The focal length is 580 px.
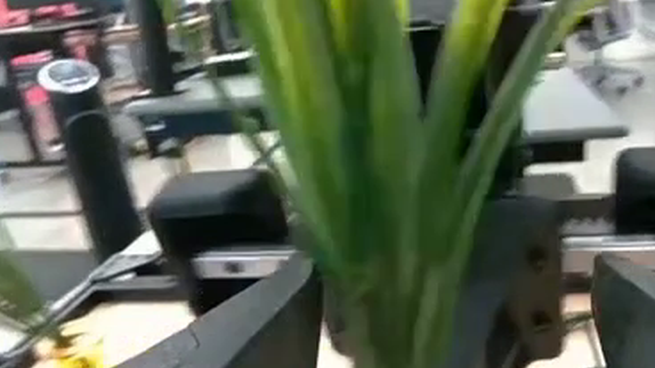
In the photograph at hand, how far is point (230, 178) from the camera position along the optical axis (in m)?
0.179

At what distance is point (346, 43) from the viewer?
9.9 cm

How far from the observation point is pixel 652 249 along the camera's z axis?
153 millimetres

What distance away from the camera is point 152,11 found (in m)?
0.972

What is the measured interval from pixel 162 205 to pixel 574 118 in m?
0.840

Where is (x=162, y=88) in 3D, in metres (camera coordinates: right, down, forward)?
(-0.272, -0.162, 1.013)

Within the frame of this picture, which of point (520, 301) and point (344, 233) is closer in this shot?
point (344, 233)

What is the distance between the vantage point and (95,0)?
4095 millimetres

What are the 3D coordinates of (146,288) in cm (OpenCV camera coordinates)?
(-19.2, 11.3, 65.5)

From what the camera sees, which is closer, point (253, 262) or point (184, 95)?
point (253, 262)

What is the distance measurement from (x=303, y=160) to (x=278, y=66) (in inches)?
0.68

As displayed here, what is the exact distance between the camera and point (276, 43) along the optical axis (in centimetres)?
9.9

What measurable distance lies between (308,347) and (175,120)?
926 mm

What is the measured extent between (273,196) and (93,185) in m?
1.417

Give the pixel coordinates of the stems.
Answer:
(403, 208)

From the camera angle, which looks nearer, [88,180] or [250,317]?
[250,317]

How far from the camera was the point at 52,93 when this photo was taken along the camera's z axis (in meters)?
1.458

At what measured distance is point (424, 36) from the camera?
5.82 inches
